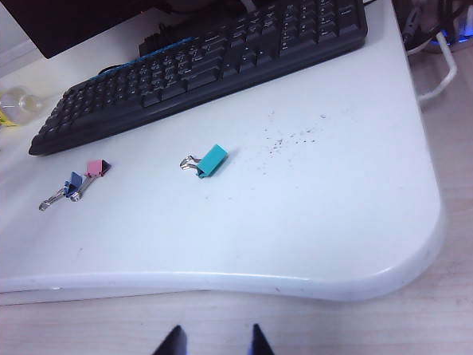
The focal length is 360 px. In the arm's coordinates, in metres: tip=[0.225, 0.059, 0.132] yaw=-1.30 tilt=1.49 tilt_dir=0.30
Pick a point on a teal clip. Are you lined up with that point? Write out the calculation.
Teal clip: pixel (205, 166)
Going straight down, the gripper lands: below the picture
Offset right in the picture ≈ -0.054 m
Offset up in the picture ≈ 0.178 m
Picture right, in the arm's axes = (cos(yaw), sin(yaw)) = (cos(-1.30), sin(-1.30)) = (0.267, -0.964)
Picture up, in the arm's axes = (-sin(yaw), cos(yaw)) = (0.964, 0.267)
Move = offset right × picture right + offset up × picture up = -0.054 × (0.267, -0.964) + 0.178 × (0.964, 0.267) = (0.157, 0.100) m
New position = tip + move = (0.225, 0.059) + (0.157, 0.100) = (0.382, 0.159) m
Length of the move = √(0.157² + 0.100²) = 0.186 m
Lined up (within 0.02 m)? 0.186 ≥ 0.02, so no
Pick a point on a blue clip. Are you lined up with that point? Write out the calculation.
Blue clip: pixel (71, 186)
Going straight down, the gripper lands: below the picture
Offset right in the picture ≈ -0.214 m
Offset up in the picture ≈ 0.235 m
Picture right, in the arm's axes = (cos(yaw), sin(yaw)) = (cos(-1.30), sin(-1.30)) = (0.267, -0.964)
Picture up, in the arm's axes = (-sin(yaw), cos(yaw)) = (0.964, 0.267)
Move = offset right × picture right + offset up × picture up = -0.214 × (0.267, -0.964) + 0.235 × (0.964, 0.267) = (0.169, 0.269) m
New position = tip + move = (0.225, 0.059) + (0.169, 0.269) = (0.394, 0.328) m
Length of the move = √(0.169² + 0.269²) = 0.318 m
Lined up (within 0.02 m)? 0.318 ≥ 0.02, so no
